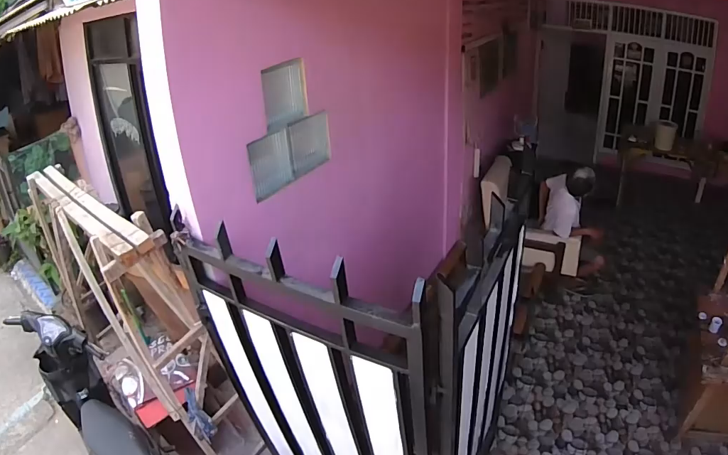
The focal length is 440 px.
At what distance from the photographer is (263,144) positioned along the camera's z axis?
124.0cm

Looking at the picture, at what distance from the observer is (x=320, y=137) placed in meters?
1.464

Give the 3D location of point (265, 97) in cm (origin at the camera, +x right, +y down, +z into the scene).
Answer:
(-28.8, -35.8, 118.5)

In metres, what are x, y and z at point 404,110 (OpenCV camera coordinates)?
(0.177, -0.522, 1.900)

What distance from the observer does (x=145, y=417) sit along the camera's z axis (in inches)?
74.64

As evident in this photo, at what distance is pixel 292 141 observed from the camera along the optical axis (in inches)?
53.33

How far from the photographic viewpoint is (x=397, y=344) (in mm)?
848

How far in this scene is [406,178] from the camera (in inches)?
80.10

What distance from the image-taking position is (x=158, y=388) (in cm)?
173.2

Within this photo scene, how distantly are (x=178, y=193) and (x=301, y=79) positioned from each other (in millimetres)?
521

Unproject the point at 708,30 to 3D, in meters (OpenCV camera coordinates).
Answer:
(3.588, -2.046, 3.205)

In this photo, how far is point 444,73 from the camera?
2166 mm

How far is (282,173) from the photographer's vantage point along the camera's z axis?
133.9 centimetres
